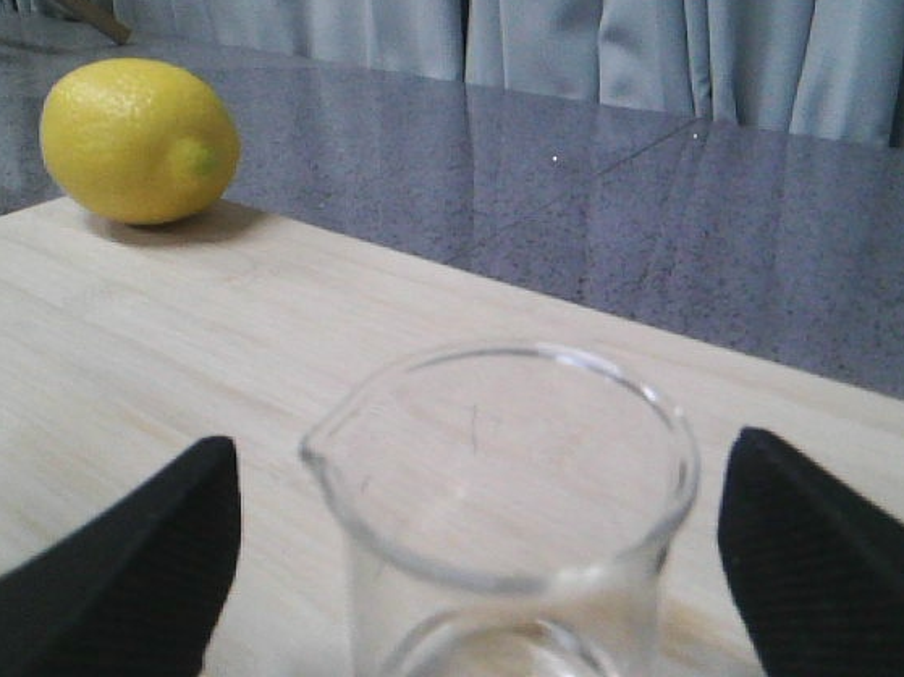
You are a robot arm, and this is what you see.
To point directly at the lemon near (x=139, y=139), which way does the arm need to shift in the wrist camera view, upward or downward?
Up.
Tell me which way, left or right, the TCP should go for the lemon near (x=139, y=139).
Left.
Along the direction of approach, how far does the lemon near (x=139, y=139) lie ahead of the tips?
18.6 centimeters.
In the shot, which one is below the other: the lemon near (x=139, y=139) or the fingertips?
The fingertips.
